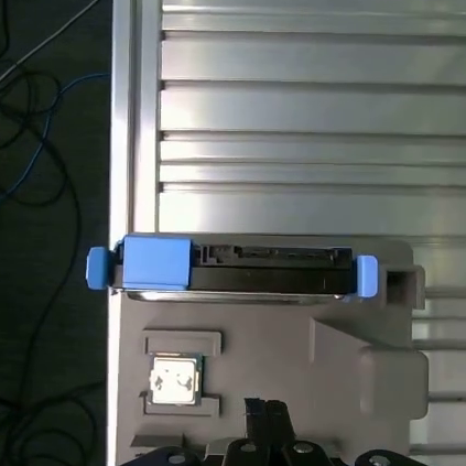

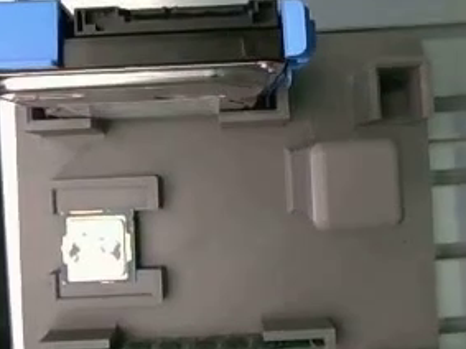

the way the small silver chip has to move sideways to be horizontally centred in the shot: right.
